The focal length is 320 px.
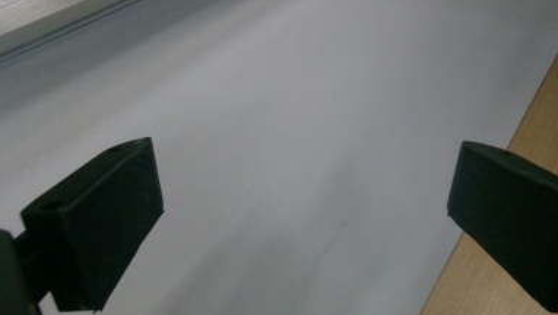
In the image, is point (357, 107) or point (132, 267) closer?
point (132, 267)

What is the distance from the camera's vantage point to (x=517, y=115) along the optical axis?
0.190m

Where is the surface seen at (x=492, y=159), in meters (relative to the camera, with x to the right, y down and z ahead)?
(0.053, 0.001, 0.077)

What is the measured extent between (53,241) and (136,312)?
6.9 centimetres

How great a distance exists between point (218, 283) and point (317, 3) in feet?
0.691

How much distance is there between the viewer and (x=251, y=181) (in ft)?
0.506

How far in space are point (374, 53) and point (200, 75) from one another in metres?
0.116

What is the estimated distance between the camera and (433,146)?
17.3 cm

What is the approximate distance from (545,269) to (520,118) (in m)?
0.163

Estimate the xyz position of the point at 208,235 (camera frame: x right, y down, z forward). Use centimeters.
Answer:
(-3.1, 3.4, 13.8)

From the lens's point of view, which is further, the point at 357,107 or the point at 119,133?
the point at 357,107

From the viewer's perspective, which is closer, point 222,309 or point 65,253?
point 65,253

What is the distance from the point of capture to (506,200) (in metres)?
0.073

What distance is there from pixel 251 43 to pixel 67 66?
0.112 metres

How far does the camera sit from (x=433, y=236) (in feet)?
0.471

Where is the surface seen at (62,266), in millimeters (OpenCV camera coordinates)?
(-46, 23, 67)

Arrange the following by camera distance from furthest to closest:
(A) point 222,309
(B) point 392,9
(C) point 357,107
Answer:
1. (B) point 392,9
2. (C) point 357,107
3. (A) point 222,309

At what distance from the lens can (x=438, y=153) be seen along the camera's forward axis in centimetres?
17.1

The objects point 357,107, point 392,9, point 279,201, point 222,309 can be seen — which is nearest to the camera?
point 222,309

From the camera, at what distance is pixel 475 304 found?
12.9 cm

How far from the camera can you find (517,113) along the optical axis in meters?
0.192

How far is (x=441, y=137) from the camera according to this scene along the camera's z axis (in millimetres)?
177
